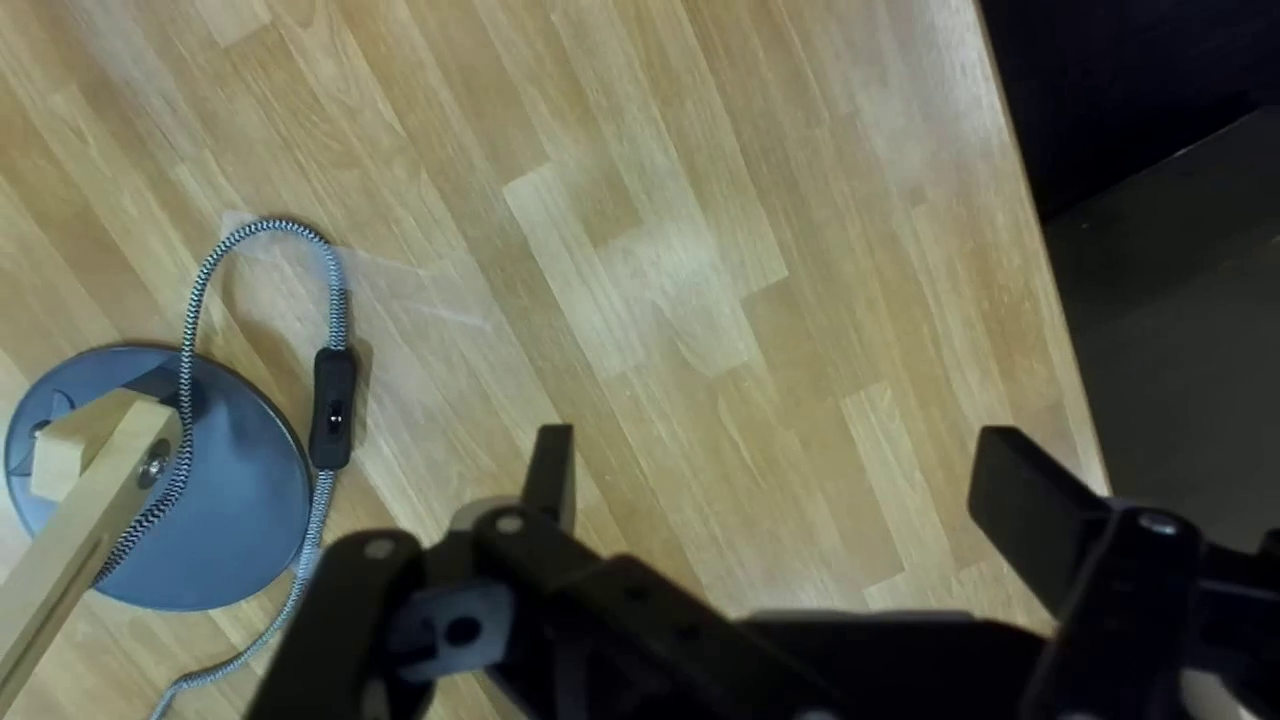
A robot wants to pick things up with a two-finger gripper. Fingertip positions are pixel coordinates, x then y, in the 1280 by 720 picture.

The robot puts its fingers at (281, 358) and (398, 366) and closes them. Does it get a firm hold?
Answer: Yes

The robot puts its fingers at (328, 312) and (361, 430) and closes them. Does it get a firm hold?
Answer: No

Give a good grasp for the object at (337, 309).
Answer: [[297, 372], [383, 374]]

